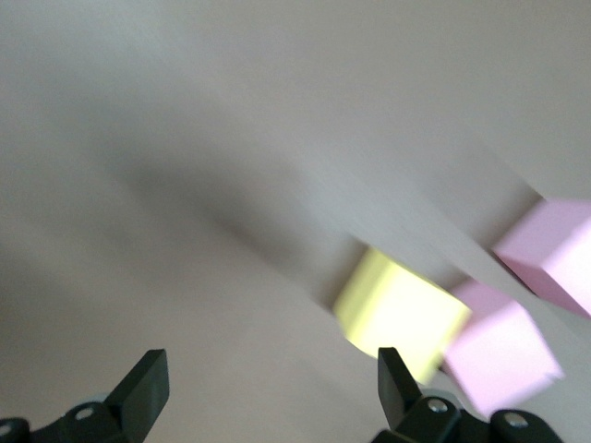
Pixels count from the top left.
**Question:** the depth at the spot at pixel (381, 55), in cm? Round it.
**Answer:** Estimated at 28cm.

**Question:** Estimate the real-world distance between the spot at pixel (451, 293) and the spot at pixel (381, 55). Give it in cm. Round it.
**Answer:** It's about 20cm.

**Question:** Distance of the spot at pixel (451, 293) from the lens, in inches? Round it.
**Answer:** The spot at pixel (451, 293) sits about 12in away.

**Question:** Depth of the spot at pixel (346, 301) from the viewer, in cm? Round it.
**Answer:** It's 28cm away.

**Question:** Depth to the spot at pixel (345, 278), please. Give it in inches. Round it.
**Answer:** It's about 12in away.

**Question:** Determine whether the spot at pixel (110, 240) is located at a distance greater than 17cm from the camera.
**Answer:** Yes

